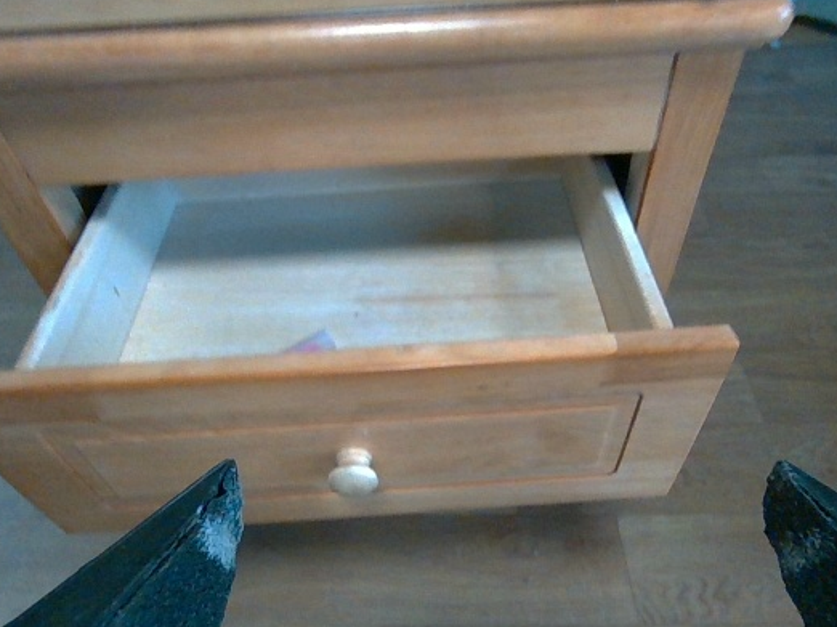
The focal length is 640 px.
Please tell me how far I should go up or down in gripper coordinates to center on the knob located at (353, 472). 15.1 cm down.
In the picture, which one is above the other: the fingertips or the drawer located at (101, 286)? The drawer located at (101, 286).
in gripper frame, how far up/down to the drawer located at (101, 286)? 10.7 cm down.
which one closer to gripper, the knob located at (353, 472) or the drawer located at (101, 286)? The knob.
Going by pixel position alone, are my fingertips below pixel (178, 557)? No.
